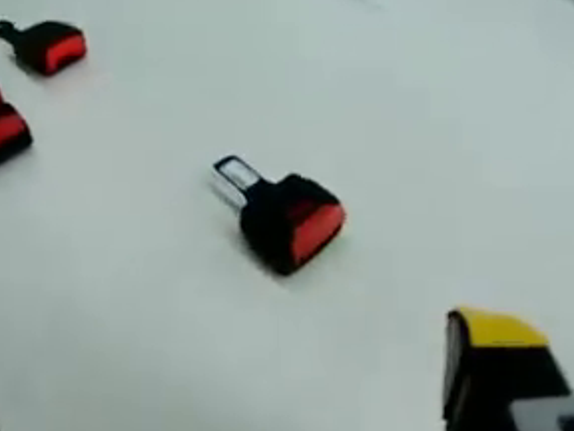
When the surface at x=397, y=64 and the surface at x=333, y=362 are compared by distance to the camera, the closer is the surface at x=333, y=362.
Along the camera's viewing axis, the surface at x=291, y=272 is 9.5 inches out.
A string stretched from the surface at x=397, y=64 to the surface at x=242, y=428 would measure 14.6 inches.
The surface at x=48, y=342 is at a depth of 7.5 inches.
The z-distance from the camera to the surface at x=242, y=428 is 7.4 inches.
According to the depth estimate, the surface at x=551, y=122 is 15.9 inches from the camera.
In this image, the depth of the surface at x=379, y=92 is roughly 14.9 inches.
